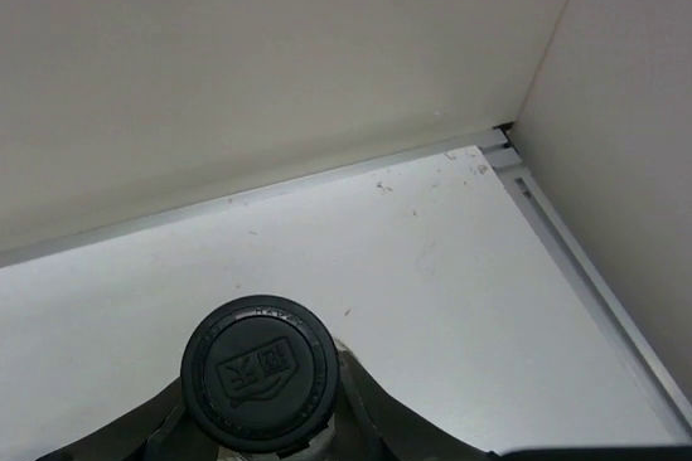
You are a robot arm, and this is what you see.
**Question:** How wide should I open the fingers to get around the black cap?
**Answer:** approximately 3.3cm

**Question:** Checking: how far is the black cap from my camera right now?
**Answer:** approximately 10.1cm

